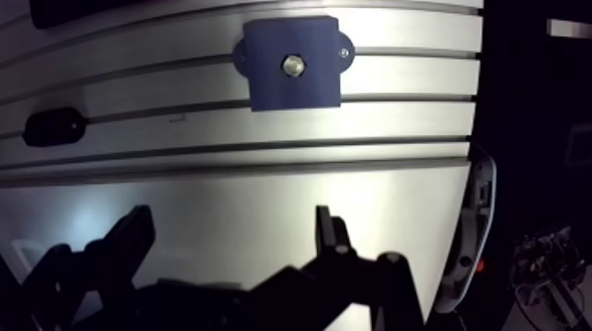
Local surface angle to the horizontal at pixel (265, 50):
3°
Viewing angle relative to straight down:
24°
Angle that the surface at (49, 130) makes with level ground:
9°
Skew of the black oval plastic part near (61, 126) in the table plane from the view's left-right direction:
3°
